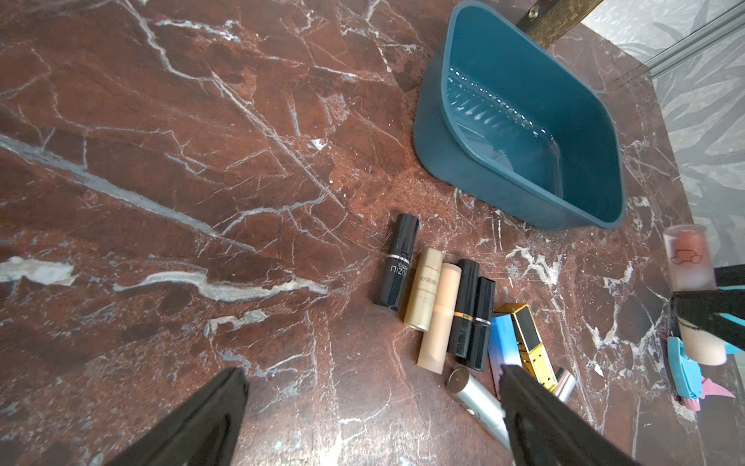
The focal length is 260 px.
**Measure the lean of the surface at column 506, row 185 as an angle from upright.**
about 11°

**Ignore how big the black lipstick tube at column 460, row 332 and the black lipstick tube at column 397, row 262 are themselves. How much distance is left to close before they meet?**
about 5.1 centimeters

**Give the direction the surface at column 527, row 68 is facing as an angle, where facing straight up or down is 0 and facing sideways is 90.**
about 80°

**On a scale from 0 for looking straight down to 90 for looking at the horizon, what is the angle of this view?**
about 27°

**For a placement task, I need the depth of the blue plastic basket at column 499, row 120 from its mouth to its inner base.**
about 6.3 centimeters

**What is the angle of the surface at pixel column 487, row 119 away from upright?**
about 88°

